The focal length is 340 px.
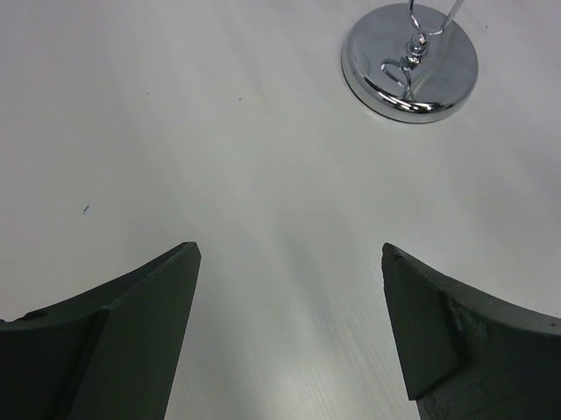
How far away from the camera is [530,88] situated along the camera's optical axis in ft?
1.24

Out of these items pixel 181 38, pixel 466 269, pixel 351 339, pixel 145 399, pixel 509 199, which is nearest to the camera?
pixel 145 399

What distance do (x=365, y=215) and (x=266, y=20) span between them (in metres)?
0.25

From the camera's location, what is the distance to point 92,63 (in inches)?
14.16

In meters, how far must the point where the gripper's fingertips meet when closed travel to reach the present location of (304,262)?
0.16

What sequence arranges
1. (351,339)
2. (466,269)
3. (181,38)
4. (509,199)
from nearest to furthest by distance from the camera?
(351,339) → (466,269) → (509,199) → (181,38)

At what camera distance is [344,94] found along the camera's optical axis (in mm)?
363

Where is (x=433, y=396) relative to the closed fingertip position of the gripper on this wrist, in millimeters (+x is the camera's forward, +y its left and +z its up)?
(-56, -40, -32)

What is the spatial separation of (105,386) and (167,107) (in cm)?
31.7

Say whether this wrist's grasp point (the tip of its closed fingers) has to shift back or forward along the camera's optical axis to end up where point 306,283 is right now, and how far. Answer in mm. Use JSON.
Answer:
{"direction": "forward", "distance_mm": 149}

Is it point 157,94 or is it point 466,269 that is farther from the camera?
point 157,94

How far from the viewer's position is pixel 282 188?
12.83 inches

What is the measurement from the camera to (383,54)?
35.8 cm

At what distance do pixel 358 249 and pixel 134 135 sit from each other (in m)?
0.24

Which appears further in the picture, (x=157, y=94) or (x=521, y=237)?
(x=157, y=94)

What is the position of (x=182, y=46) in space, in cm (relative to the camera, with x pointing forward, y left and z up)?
(37.2, 11.2, 18.0)

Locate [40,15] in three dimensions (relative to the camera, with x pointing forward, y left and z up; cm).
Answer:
(37.6, 27.1, 21.7)

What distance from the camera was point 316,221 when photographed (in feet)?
1.04

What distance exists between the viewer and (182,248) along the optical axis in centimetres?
13.6

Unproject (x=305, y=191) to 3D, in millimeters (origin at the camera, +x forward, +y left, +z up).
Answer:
(326, -19, 18)

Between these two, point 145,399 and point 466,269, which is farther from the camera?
point 466,269

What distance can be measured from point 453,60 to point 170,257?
0.37 meters

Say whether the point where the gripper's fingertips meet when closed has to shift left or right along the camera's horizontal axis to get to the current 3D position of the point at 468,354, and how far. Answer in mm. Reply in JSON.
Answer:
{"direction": "right", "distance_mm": 39}

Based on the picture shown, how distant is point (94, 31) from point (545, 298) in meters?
0.53

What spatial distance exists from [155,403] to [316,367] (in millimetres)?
197

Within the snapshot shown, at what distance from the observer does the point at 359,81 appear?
357 mm

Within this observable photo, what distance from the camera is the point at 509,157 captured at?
34.8 cm
